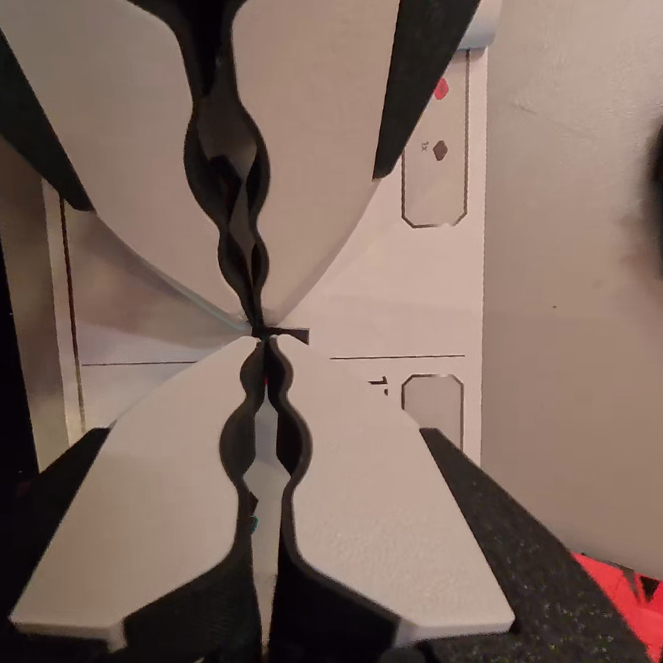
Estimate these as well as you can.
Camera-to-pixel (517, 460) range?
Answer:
0.156 m.
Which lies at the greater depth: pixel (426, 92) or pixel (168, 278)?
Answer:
Pixel (168, 278).
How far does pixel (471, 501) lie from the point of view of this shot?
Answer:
0.082 m.
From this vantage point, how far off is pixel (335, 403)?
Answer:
0.102 m.
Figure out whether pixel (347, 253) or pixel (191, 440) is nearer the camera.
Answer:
Pixel (191, 440).
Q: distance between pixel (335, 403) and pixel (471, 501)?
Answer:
0.031 m.
